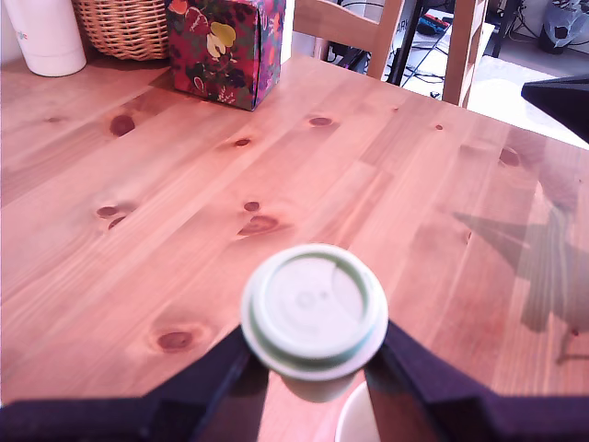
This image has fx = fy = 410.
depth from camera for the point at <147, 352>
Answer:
Roughly 28.7 centimeters from the viewpoint.
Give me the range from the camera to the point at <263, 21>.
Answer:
Somewhere near 45.4 centimeters.
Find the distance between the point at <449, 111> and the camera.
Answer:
It's roughly 56.3 centimeters from the lens.
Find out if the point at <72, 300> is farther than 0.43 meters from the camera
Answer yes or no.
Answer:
No.
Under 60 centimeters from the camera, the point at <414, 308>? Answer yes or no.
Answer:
Yes.
